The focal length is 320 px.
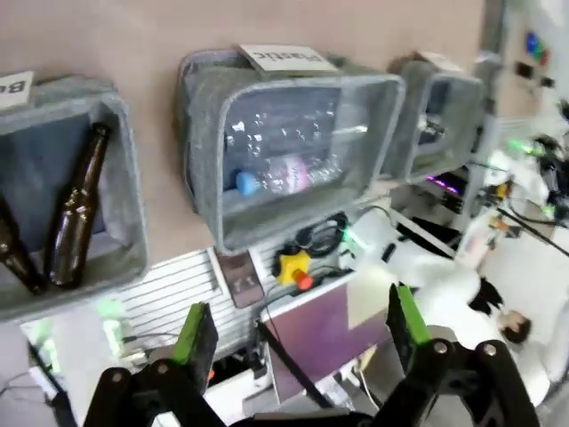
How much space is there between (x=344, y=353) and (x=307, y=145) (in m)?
1.00

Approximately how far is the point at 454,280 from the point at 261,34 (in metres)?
0.70

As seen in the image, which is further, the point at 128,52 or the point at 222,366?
the point at 222,366

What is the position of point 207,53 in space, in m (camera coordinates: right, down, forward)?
(-0.089, -0.191, 0.336)

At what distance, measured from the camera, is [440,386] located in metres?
0.09

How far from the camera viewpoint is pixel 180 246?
46.9 centimetres

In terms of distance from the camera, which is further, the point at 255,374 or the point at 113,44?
the point at 255,374

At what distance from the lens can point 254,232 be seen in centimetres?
43.5

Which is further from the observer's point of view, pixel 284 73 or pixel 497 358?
pixel 284 73

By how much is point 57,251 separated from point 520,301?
3.70 m

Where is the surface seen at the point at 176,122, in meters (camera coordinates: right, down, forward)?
(-0.131, -0.116, 0.365)

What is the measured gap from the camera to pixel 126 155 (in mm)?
286

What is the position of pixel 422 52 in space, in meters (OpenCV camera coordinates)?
(0.270, -0.324, 0.536)

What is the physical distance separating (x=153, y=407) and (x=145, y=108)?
32.7cm

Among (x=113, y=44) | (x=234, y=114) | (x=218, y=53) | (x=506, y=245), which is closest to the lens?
(x=113, y=44)

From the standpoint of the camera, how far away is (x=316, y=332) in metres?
1.01

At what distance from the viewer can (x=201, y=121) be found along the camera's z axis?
0.30 metres

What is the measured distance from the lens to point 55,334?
497 millimetres

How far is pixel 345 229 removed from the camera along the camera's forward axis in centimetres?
88.3

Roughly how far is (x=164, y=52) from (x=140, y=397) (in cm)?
34.0

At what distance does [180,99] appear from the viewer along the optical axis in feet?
1.14

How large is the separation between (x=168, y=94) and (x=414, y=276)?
28.27 inches

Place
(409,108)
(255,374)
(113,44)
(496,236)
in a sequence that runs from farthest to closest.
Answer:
(496,236) → (255,374) → (409,108) → (113,44)
